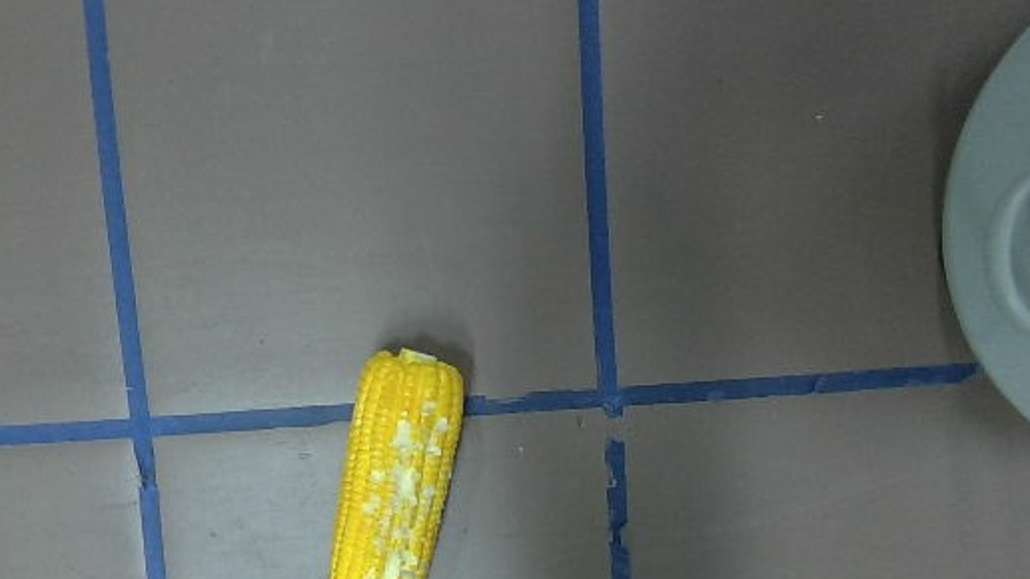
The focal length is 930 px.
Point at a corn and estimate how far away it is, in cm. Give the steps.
Position in the image: (410, 408)
Endpoints: (335, 524), (433, 544)
Span in pixels = sqrt((433 - 335)^2 + (544 - 524)^2) = 100 px
Physical span: about 4.7 cm
Distance = focal length * physical span / span in pixels = 930 * 4.7 / 100 = 43.7 cm
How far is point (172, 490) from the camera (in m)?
0.48
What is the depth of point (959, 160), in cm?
42.0
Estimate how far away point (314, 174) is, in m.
0.46
